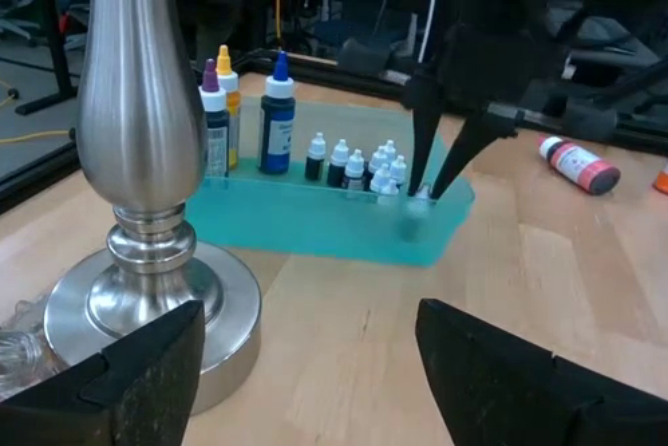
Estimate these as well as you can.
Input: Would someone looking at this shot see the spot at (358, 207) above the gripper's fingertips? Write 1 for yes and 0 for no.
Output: 1
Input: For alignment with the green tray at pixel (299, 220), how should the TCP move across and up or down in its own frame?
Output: 0.7 cm right and 4.2 cm down
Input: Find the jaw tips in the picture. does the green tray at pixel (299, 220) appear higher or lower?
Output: higher
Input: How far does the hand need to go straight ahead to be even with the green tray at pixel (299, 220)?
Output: about 22.9 cm
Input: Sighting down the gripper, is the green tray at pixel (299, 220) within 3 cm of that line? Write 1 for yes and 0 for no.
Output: 0
